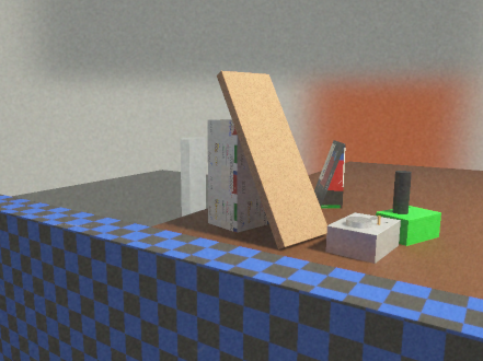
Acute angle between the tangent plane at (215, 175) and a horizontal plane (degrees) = 90°
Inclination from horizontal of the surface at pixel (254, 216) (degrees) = 90°
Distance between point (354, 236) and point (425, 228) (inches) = 5 inches
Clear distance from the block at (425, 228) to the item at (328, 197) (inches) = 6 inches
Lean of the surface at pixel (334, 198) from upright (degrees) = 0°
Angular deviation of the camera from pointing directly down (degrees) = 80°
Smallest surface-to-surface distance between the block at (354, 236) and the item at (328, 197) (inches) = 7 inches
